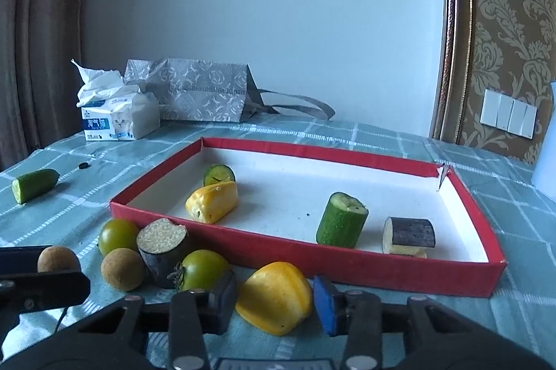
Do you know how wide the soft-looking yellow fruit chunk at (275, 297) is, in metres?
The real width of the soft-looking yellow fruit chunk at (275, 297) is roughly 0.042 m.

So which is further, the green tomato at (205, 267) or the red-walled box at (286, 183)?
Between the green tomato at (205, 267) and the red-walled box at (286, 183), the greater distance from the camera belongs to the red-walled box.

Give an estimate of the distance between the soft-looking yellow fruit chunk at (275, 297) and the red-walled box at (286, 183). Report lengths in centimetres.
Going straight from the soft-looking yellow fruit chunk at (275, 297) to the red-walled box at (286, 183) covers 18.7 cm.

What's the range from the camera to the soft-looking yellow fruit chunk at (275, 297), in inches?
The soft-looking yellow fruit chunk at (275, 297) lies at roughly 6.3 in from the camera.

